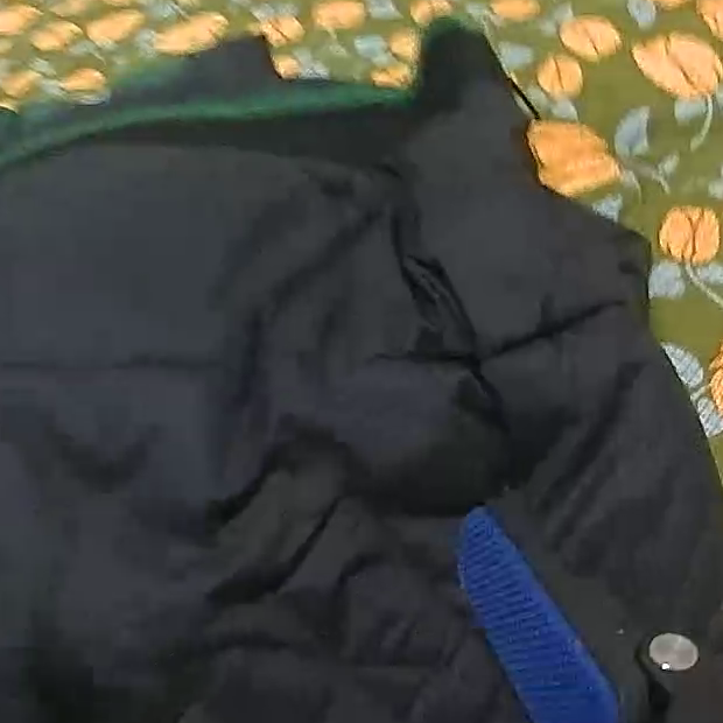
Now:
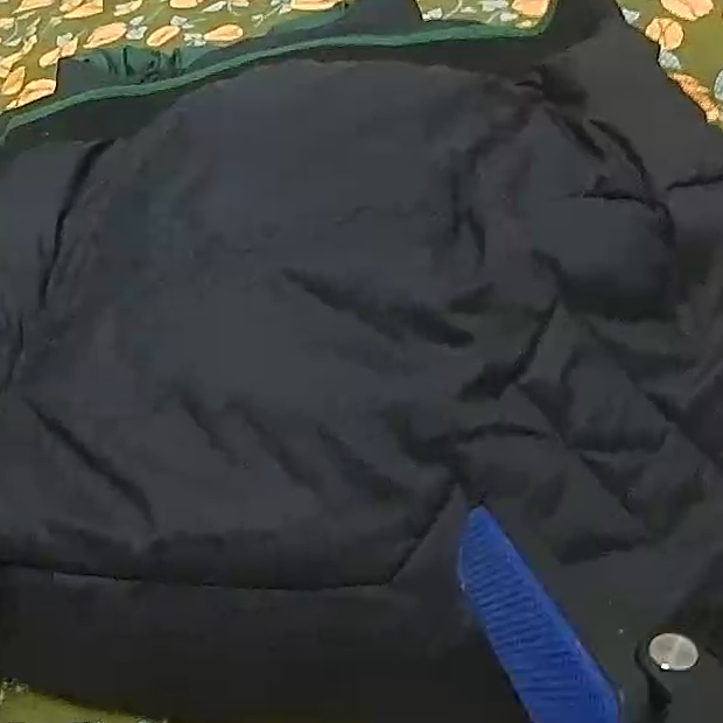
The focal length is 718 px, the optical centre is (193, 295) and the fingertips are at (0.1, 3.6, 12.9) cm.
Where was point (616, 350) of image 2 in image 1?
[414, 551]
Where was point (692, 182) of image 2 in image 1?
[531, 336]
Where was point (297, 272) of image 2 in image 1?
[63, 433]
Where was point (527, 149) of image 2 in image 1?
[348, 285]
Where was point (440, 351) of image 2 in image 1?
[194, 548]
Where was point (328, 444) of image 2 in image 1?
[56, 650]
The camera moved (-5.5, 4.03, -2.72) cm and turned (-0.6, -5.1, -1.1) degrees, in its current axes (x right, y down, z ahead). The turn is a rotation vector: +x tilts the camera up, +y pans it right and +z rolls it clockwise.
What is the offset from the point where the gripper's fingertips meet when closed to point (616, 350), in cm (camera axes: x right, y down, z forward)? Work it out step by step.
Match in image 1: (414, 551)
Lens distortion: noticeable, but triangulation still works here
With the camera's turn undone = (414, 551) rotated by (0.6, 5.1, 1.1) degrees = (480, 555)
Disparity in y = 555 - 350 = 205 px
Pixels from centre = 555 - 295 = 260 px
Depth = (focal length * move down - pixels from centre * move ahead) / disparity = (718 * 4.03 - 260 * (-2.72)) / 205 = (2893.54 - (-707.2)) / 205 = 3600.74 / 205 = 17.6 cm
Right of the camera ≈ 11.9 cm
Down from the camera ≈ 1.6 cm
Offset = (right, down, depth) - fingertips = (11.9, 1.6, 17.6) - (0.1, 3.6, 12.9) = (11.8, -2.0, 4.7) cm
Is that point where the fingertips would close? no
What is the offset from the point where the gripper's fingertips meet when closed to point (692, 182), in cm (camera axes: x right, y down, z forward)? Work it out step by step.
Match in image 1: (531, 336)
Lens distortion: too large to triangulate
Depth by eye ≈ 17.8 cm
Right of the camera ≈ 15.2 cm
Down from the camera ≈ -3.4 cm
Offset = (right, down, depth) - fingertips = (15.2, -3.4, 17.8) - (0.1, 3.6, 12.9) = (15.1, -7.0, 4.9) cm
Is that point where the fingertips would close? no
